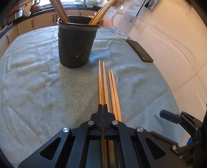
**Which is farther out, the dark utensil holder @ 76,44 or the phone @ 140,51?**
The phone is the farther one.

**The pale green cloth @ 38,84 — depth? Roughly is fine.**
Depth: 0.12 m.

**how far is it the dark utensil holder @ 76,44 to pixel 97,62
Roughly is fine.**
Looks like 0.09 m.

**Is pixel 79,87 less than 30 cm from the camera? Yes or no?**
Yes

